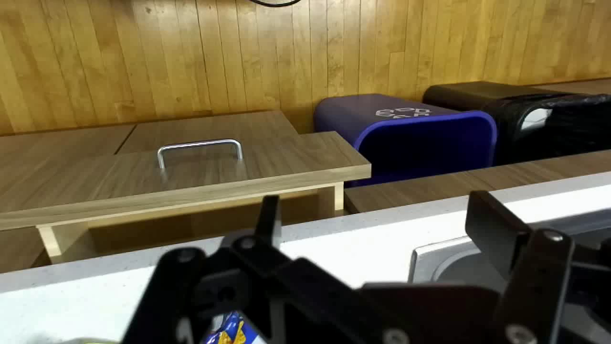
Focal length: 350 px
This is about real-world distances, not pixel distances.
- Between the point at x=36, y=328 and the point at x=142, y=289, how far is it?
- 11 cm
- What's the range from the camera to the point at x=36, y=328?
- 37 cm
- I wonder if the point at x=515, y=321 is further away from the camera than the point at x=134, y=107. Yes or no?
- no
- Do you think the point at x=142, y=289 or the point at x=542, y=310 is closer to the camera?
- the point at x=542, y=310
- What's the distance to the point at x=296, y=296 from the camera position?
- 9 cm
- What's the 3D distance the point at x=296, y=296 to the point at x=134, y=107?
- 115 cm
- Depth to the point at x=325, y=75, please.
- 118 cm
